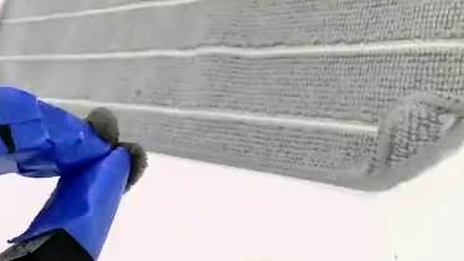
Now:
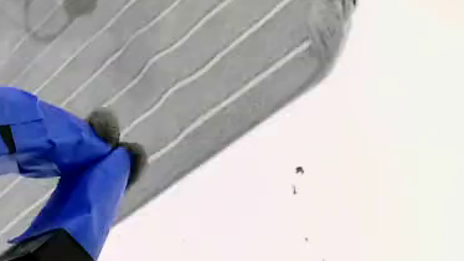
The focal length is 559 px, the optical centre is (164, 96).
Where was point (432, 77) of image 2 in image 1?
out of view
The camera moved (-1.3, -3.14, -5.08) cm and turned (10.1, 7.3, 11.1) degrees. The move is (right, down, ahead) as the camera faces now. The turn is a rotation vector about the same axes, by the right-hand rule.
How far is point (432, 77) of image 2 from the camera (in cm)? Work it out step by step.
Match in image 1: out of view, so can't triangulate
Depth ~ 19.9 cm
